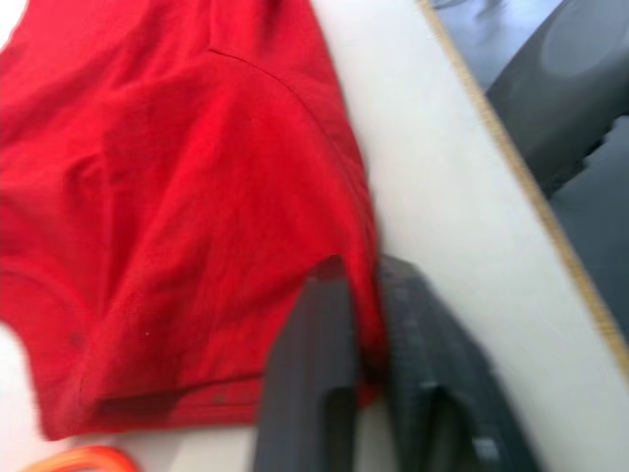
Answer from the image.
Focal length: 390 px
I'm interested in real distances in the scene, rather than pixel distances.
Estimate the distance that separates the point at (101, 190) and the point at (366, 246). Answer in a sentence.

That's roughly 90 millimetres.

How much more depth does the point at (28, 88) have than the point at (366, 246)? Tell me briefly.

by 85 millimetres

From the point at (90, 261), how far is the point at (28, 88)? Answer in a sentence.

My estimate is 115 millimetres.

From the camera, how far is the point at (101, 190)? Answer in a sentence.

The point at (101, 190) sits about 124 millimetres away.

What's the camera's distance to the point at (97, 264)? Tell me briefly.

Looks like 116 millimetres.

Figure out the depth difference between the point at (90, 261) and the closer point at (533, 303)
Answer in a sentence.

The gap is 30 millimetres.

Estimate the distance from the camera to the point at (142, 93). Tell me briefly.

Approximately 136 millimetres.

